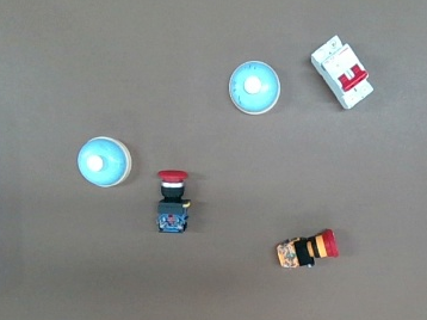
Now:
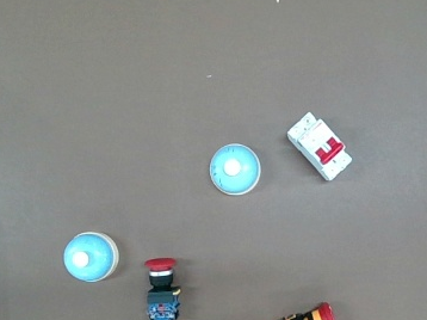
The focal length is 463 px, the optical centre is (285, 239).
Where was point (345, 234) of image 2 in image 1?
[356, 165]
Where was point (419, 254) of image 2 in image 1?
[425, 192]
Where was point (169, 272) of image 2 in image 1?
[181, 185]
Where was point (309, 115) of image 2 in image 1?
[335, 38]
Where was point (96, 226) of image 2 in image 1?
[111, 131]
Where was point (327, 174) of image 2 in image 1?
[346, 102]
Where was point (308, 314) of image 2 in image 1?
[311, 239]
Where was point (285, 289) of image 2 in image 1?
[292, 212]
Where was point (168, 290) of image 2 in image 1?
[179, 202]
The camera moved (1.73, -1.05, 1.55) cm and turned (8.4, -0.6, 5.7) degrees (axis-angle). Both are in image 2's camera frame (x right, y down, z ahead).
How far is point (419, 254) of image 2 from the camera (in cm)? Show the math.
Same point in image 1: (425, 192)
Lens distortion: small
Without the rotation = (425, 192) rotated by (-8.4, 0.6, -5.7) degrees = (427, 246)
Shift in x = 427 - 419 = 8 px, too small to triangulate
Depth by eye ~ 60.0 cm
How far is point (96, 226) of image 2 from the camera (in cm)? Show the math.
Same point in image 1: (111, 131)
Lens distortion: small
Without the rotation = (111, 131) rotated by (-8.4, 0.6, -5.7) degrees = (114, 218)
Shift in x = 114 - 96 = 18 px
Pixels from centre = 114 - 285 = -171 px
Depth = (focal length * move right - pixels from centre * move ahead) / shift = (463 * 1.73 - (-171) * 1.55) / 18 = (800.99 - (-265.05)) / 18 = 1066.04 / 18 = 59.2 cm
